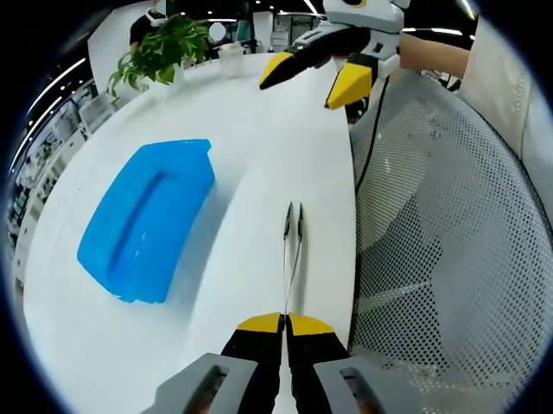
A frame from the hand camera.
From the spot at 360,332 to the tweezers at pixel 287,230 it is 12 cm.
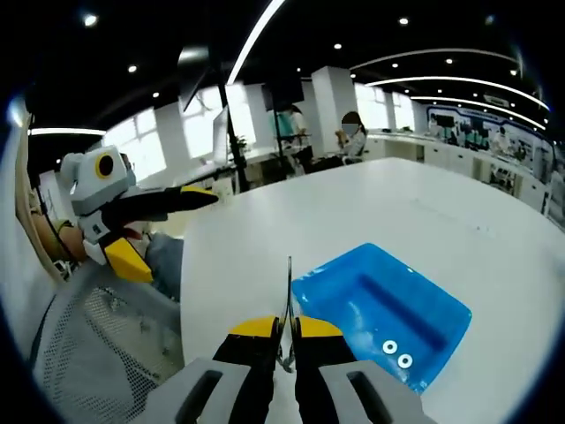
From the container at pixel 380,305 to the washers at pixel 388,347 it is 6 cm.
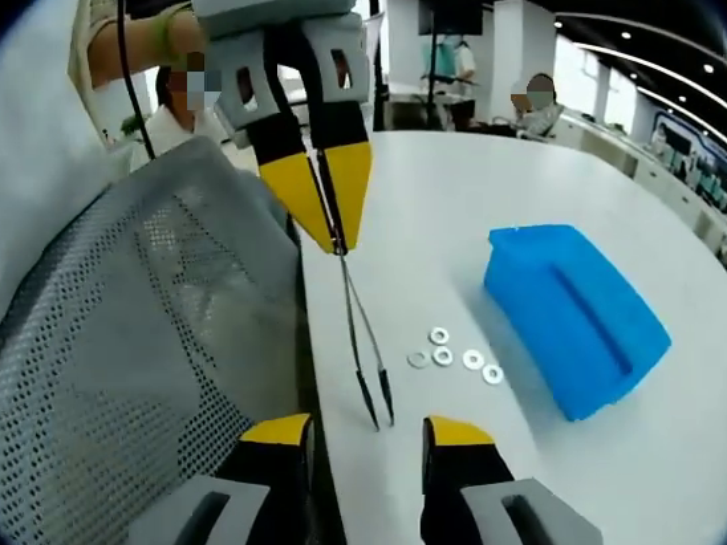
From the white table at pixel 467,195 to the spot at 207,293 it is 37 cm.
